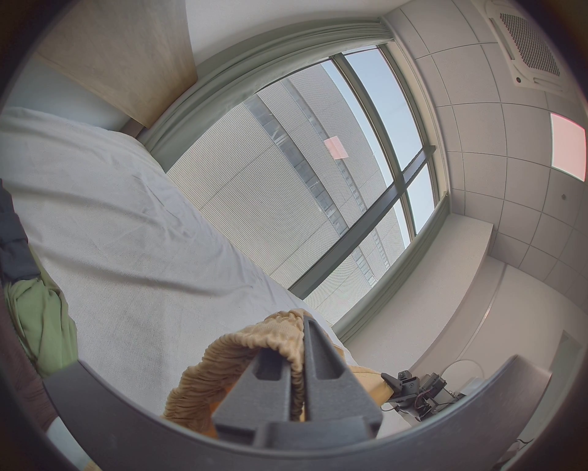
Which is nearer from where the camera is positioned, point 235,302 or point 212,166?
point 235,302

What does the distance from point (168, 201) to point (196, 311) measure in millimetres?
478

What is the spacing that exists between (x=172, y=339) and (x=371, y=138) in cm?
184.8

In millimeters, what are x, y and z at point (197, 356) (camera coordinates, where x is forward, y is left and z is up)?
(195, 156, -196)

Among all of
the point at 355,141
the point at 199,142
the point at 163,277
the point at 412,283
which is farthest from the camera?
the point at 412,283

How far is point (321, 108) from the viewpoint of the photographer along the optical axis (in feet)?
3.434

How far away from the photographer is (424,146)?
1678 millimetres

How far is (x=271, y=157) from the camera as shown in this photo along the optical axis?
1019mm

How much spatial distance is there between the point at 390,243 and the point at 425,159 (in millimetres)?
1224

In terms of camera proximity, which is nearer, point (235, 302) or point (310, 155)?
point (235, 302)

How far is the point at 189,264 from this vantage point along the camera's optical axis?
1.248ft

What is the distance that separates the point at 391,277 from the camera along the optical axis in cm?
172.1

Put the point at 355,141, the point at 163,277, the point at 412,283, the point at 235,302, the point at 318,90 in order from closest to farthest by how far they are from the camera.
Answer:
the point at 163,277
the point at 235,302
the point at 318,90
the point at 355,141
the point at 412,283

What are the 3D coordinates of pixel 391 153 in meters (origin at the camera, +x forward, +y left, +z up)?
(1.383, -1.022, 0.853)

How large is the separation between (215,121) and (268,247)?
89.4 cm

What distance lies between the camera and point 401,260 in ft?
5.777

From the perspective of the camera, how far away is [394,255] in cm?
185.3

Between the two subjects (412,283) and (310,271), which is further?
(412,283)

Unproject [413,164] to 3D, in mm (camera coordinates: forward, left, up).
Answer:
(1592, -1498, 877)

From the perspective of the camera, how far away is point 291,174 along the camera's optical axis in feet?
3.641

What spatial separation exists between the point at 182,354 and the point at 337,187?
1390 mm

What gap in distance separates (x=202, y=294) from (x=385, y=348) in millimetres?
2134

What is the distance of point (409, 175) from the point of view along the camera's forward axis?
1.547 metres
